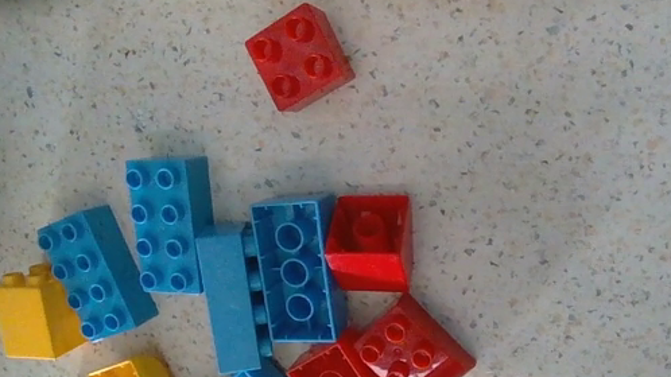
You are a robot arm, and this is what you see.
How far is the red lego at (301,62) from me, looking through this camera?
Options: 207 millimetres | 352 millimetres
207 millimetres
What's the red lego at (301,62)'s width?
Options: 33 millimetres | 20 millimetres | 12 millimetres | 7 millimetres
33 millimetres
